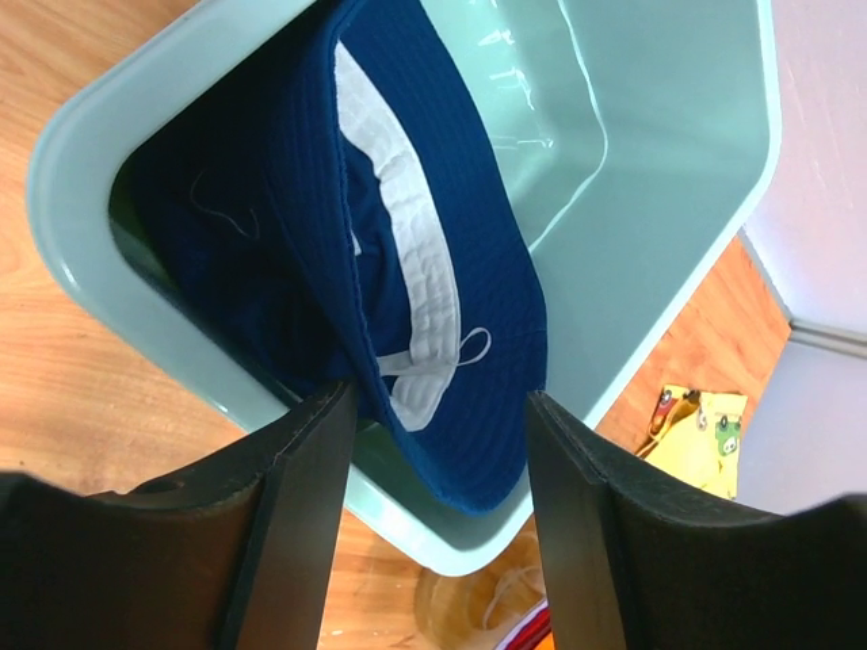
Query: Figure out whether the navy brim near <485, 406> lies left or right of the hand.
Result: right
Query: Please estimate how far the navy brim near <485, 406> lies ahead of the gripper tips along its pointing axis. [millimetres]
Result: about 59 mm
